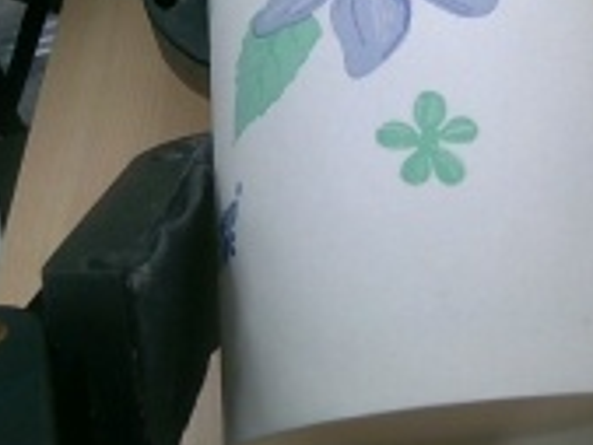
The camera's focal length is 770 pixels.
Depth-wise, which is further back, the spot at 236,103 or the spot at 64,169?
the spot at 64,169

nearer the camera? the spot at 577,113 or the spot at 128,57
the spot at 577,113

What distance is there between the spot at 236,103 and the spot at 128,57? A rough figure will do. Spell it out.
twenty-four centimetres

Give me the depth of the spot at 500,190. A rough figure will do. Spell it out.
seven centimetres

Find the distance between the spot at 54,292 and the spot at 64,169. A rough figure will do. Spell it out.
twenty-two centimetres

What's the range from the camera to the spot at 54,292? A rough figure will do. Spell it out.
seven centimetres

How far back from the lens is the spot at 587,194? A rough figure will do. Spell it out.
seven centimetres

